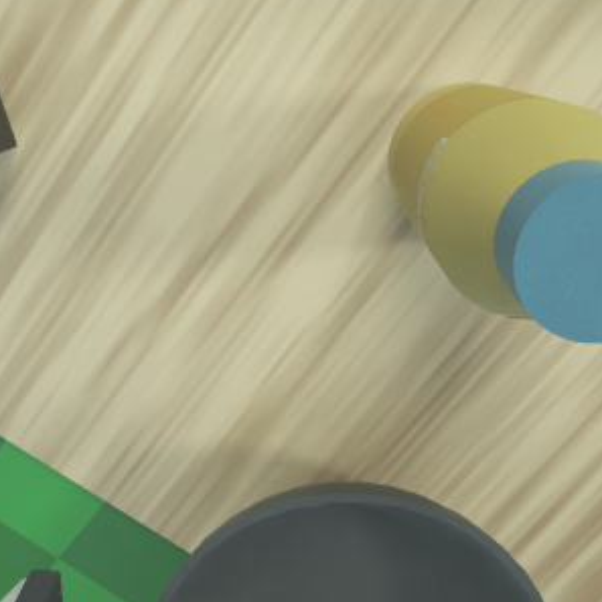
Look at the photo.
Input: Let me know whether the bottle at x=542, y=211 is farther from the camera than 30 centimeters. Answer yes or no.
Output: No
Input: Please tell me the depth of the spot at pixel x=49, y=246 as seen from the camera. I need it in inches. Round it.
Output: 9 inches
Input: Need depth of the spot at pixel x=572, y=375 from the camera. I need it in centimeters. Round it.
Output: 25 centimeters
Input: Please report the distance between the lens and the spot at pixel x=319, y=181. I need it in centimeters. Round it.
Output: 23 centimeters
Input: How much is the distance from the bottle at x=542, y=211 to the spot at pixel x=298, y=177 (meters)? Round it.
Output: 0.11 meters
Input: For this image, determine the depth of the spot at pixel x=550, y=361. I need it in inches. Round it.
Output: 10 inches
